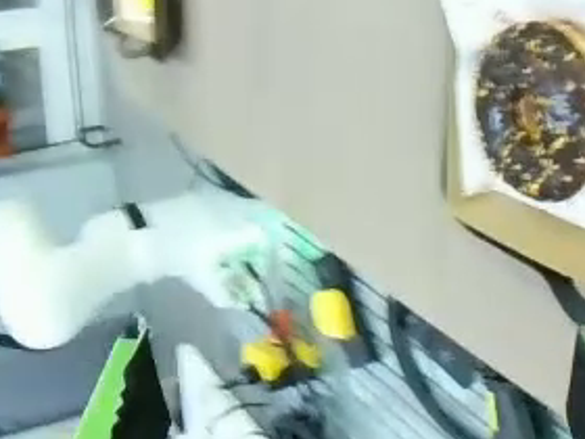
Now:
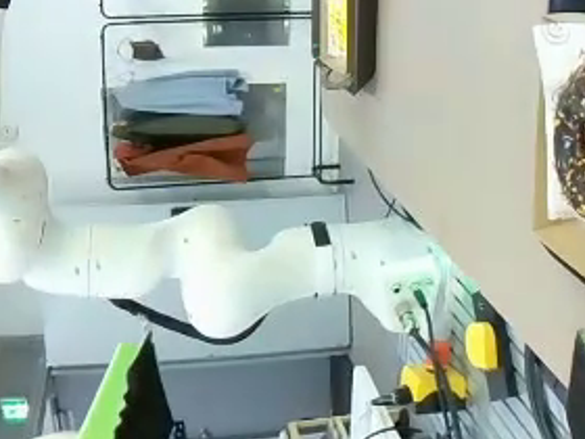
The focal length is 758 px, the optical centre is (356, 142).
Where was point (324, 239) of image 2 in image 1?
[140, 221]
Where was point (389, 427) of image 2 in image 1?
[235, 406]
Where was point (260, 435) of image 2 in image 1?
[64, 418]
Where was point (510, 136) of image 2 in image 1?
[385, 103]
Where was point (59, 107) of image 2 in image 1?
out of view
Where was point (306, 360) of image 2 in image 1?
[99, 329]
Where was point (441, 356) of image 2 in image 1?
[283, 327]
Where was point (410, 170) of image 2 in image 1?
[242, 142]
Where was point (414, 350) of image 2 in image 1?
[251, 324]
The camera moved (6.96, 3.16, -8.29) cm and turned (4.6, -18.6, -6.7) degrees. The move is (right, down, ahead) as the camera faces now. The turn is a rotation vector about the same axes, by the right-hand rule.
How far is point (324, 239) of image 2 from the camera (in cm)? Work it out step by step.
Same point in image 1: (140, 221)
Lens distortion: too large to triangulate
Estimated depth: about 112.6 cm
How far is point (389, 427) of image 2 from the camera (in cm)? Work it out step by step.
Same point in image 1: (235, 406)
Lens distortion: too large to triangulate
Estimated depth: about 122.8 cm
